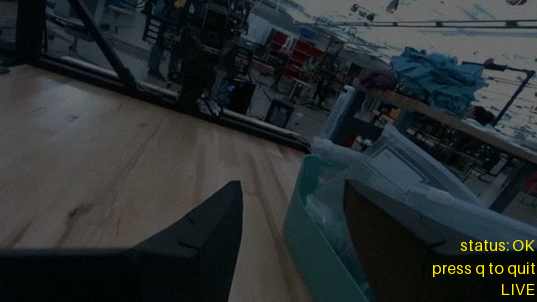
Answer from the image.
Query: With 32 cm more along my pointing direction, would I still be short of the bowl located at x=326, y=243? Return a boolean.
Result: False
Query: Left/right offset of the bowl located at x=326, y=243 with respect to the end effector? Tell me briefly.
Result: About 5.5 cm to the right, I think.
